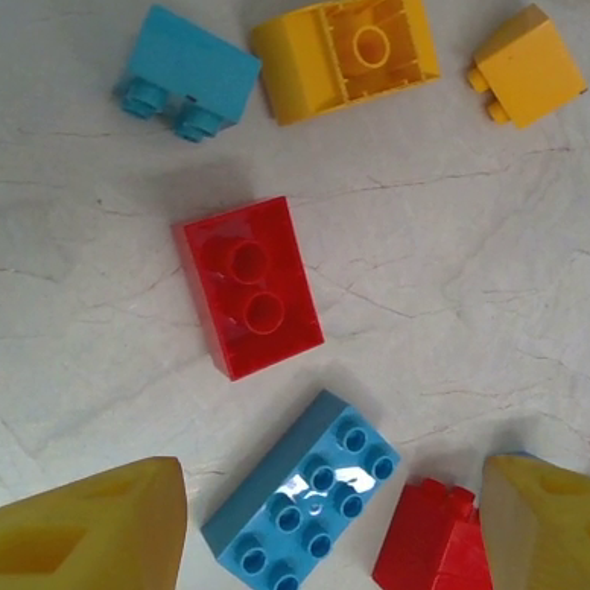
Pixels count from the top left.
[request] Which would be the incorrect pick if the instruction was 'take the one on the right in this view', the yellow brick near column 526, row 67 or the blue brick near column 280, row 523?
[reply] the blue brick
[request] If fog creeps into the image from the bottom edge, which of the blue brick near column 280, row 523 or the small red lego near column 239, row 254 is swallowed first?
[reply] the blue brick
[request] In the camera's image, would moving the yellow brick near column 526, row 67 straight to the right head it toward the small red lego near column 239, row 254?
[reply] no
